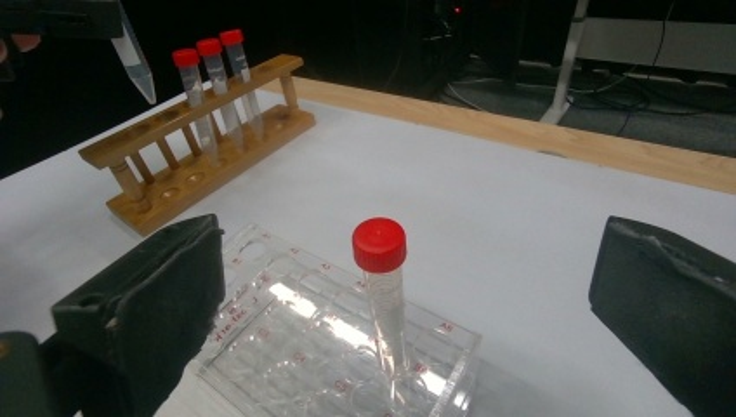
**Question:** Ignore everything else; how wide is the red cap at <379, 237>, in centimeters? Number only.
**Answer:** 2.0

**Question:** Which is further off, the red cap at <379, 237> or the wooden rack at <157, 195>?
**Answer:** wooden rack

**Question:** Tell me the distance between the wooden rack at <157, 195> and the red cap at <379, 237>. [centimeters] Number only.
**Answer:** 31.7

